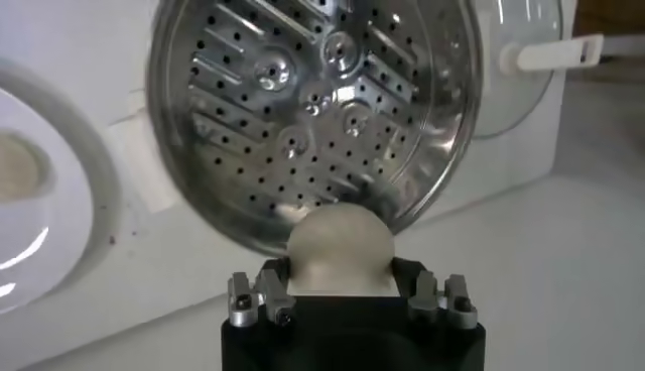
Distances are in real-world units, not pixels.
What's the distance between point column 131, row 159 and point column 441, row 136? 30.4 cm.
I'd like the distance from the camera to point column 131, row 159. 26.6 cm.
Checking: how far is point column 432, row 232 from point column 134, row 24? 56.0 cm.
